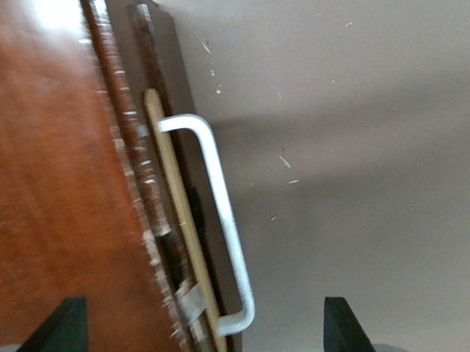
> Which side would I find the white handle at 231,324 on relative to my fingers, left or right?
right
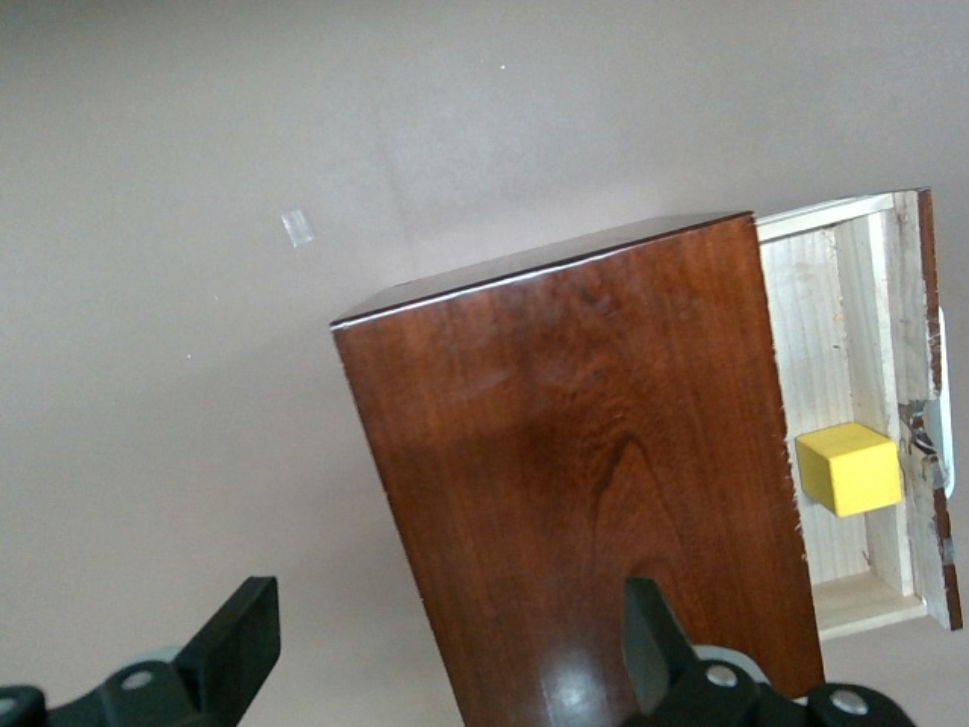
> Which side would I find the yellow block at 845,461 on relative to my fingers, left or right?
right
